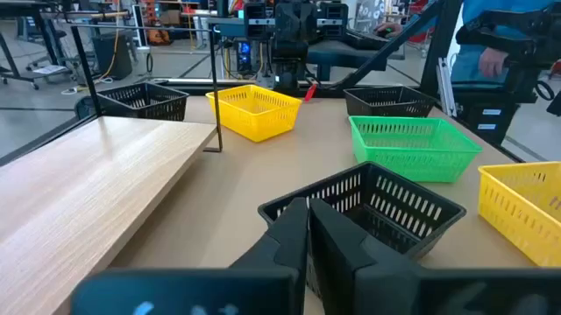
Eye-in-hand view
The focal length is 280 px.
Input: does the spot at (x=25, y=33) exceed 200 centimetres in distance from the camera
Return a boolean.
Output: True
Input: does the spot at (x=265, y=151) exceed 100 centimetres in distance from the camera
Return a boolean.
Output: False
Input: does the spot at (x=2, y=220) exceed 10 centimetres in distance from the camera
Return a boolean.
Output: True
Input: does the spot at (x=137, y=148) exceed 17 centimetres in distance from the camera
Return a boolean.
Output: True
